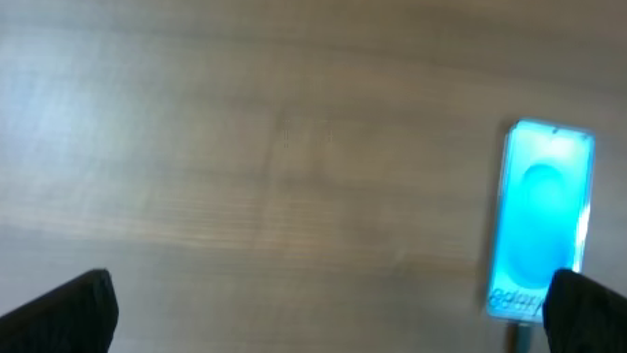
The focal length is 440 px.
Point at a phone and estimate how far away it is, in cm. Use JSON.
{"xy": [544, 194], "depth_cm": 33.8}
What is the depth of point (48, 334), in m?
0.072
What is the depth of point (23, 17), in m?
0.301
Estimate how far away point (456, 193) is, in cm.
33.6
